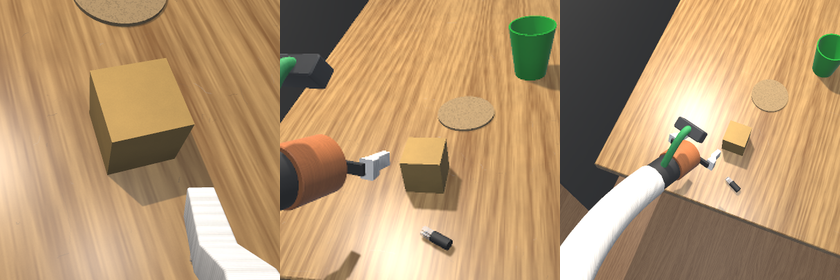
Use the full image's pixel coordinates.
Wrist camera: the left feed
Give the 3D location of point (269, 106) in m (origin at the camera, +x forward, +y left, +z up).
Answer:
(0.297, -0.113, 0.029)

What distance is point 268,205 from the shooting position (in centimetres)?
25.4

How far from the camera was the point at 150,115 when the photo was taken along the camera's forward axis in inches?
8.30

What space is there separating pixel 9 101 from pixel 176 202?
15.2 cm

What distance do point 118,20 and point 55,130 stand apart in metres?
0.126

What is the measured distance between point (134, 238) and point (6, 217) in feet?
0.288

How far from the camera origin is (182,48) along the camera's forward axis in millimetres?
314

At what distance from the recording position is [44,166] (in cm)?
24.3

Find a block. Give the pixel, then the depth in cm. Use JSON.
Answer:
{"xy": [137, 114], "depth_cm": 21.0}

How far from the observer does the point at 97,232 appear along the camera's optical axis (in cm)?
22.7

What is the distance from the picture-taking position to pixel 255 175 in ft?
0.866

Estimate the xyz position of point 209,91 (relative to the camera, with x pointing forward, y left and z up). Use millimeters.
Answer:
(295, -61, 42)

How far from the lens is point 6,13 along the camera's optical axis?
0.303 meters

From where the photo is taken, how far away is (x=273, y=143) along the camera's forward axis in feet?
0.918

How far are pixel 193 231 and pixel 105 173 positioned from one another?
0.148m
